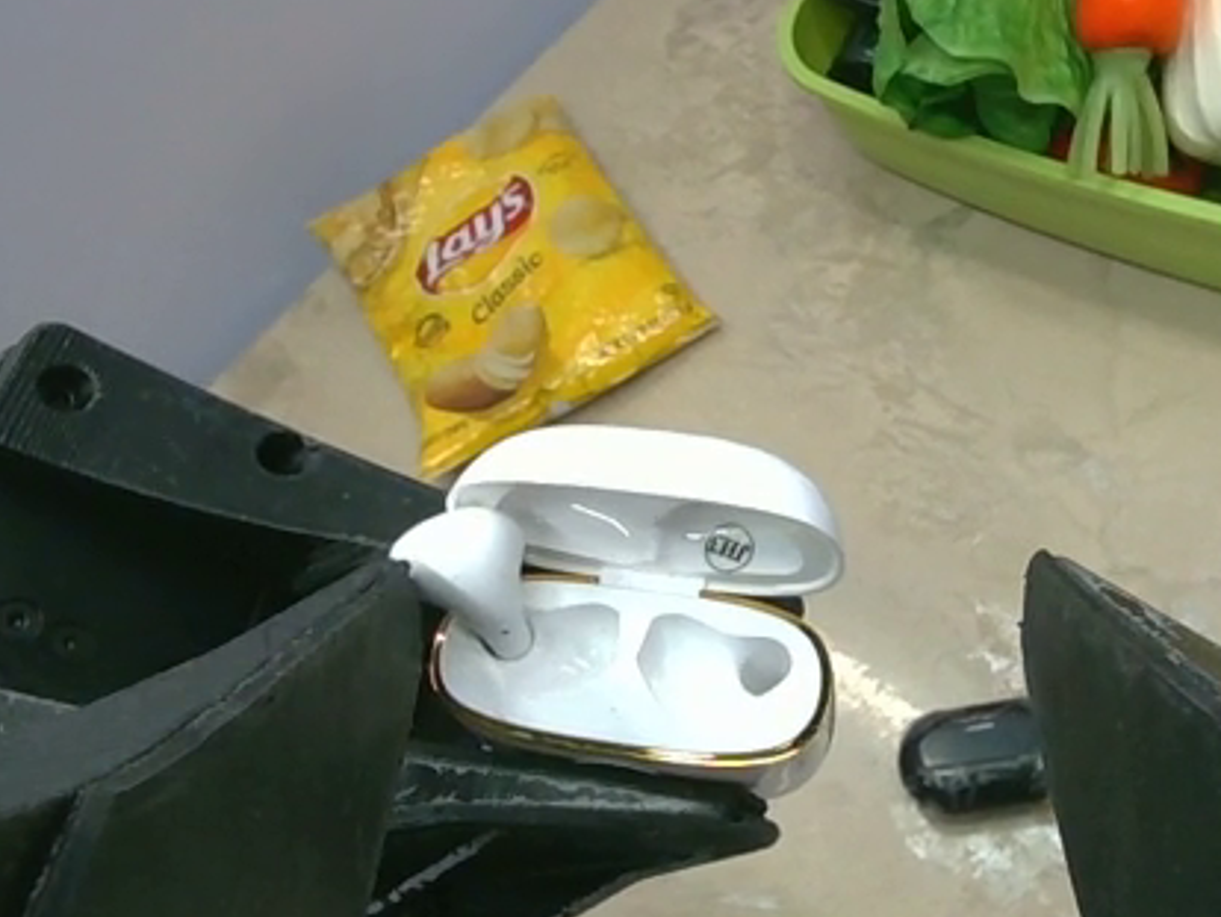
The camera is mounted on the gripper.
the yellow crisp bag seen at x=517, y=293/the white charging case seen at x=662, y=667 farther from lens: The yellow crisp bag
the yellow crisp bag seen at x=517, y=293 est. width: 15.9 cm
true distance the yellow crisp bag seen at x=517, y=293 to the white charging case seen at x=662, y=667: 50.8 cm
